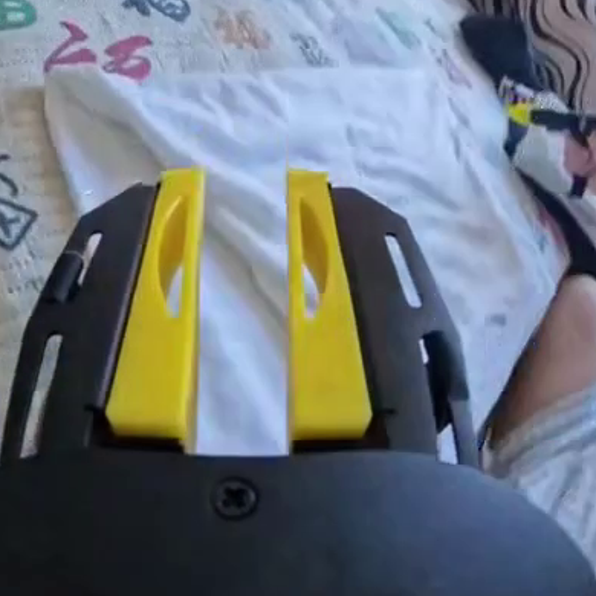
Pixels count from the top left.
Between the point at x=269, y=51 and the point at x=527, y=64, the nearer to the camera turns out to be the point at x=269, y=51.
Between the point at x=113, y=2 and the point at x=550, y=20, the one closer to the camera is the point at x=113, y=2.
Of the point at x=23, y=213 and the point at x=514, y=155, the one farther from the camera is the point at x=514, y=155.
